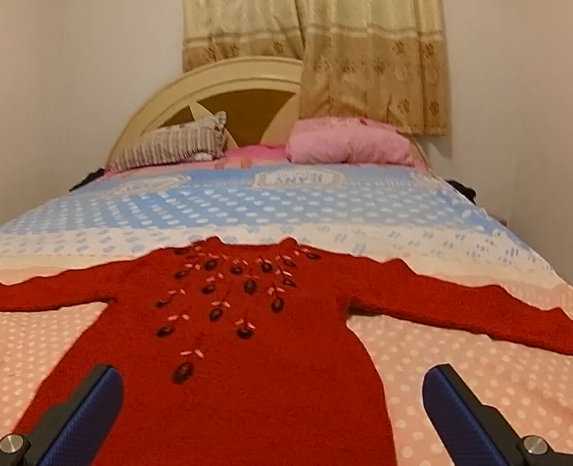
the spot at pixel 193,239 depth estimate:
0.7m
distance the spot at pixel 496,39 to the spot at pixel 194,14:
1.8m
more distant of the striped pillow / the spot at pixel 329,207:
the striped pillow
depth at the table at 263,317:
not found
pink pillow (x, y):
348,144
